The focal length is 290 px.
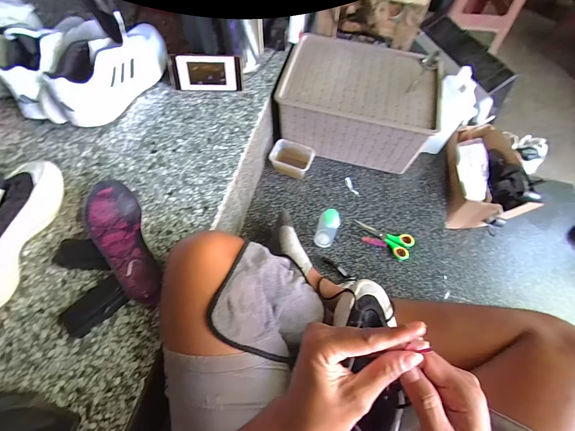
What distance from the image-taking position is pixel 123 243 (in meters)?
0.490

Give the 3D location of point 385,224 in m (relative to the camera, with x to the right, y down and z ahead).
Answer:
(0.249, 0.023, 0.742)

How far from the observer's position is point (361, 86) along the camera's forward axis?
2.430 feet

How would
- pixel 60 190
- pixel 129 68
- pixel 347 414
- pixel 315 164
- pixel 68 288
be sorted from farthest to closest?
pixel 315 164 → pixel 129 68 → pixel 60 190 → pixel 68 288 → pixel 347 414

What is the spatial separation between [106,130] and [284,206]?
43.5cm

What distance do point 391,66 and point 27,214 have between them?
879 mm

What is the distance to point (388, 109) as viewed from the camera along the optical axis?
27.50 inches

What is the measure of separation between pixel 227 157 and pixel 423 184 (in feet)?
1.757

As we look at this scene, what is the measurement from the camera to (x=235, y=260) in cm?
42.8

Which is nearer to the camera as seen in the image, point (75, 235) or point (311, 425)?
point (311, 425)

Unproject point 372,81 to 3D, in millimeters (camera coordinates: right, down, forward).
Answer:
(217, -344, 752)

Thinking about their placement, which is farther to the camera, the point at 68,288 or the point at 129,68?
the point at 129,68

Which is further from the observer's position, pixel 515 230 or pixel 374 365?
pixel 515 230

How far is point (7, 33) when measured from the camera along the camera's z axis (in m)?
0.565

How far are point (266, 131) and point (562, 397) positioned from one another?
0.722 meters

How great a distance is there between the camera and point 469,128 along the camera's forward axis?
0.877m

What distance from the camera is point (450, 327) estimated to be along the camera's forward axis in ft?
1.627

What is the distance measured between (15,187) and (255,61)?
556 millimetres

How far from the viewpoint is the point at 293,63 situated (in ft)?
2.491

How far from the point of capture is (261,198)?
769 mm

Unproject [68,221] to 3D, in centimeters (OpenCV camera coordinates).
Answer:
(-39.8, 1.0, 53.3)

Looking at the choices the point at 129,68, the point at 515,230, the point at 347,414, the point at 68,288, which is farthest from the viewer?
the point at 515,230

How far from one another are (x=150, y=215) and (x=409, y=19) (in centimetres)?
77.7
